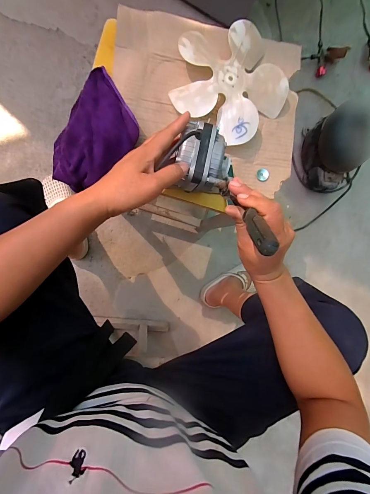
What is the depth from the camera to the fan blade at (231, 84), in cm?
40.6
